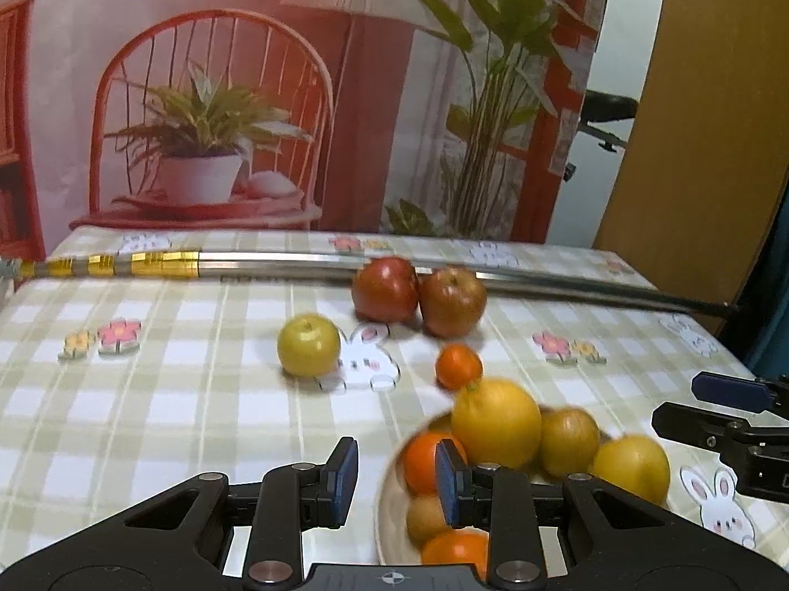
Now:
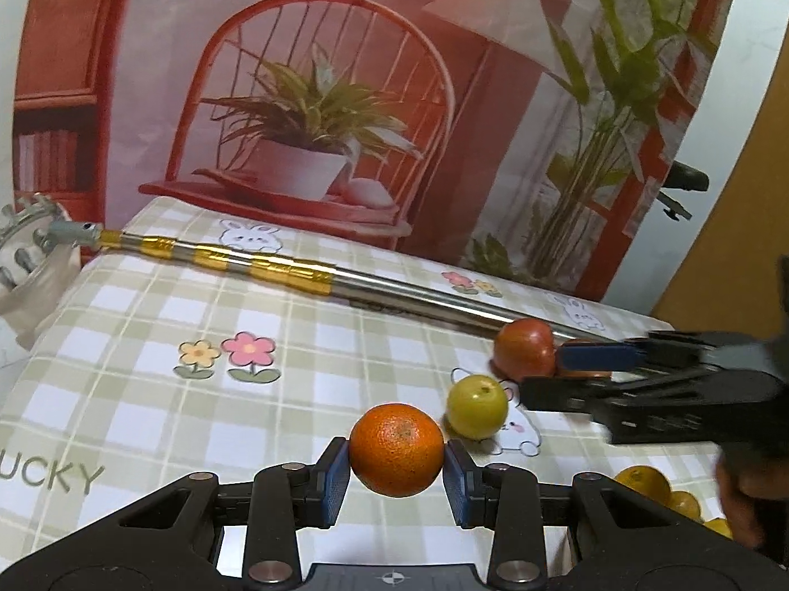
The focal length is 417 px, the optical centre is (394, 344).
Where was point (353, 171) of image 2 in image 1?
[251, 167]
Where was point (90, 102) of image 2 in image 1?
[14, 159]
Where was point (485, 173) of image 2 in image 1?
[380, 140]
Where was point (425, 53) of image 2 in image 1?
[292, 41]
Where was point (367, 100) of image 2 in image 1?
[247, 99]
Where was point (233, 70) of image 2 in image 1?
[125, 103]
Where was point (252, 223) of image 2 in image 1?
[157, 233]
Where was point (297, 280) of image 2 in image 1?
[171, 270]
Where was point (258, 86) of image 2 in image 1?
[148, 112]
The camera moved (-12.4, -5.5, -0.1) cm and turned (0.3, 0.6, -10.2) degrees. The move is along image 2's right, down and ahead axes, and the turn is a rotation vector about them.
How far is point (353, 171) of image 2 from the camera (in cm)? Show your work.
In image 1: (251, 167)
Lens distortion: too large to triangulate
Estimated depth ~ 61.8 cm
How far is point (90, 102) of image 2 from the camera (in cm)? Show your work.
In image 1: (14, 159)
Lens distortion: too large to triangulate
Estimated depth ~ 42.7 cm
